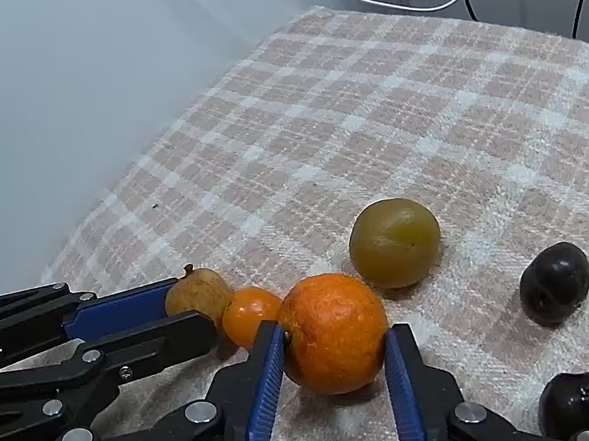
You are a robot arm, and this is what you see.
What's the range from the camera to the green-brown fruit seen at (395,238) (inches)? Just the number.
5.5

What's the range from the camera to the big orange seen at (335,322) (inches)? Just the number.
4.5

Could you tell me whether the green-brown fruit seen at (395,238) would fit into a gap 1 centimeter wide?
Nope.

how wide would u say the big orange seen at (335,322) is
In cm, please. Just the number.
3.0

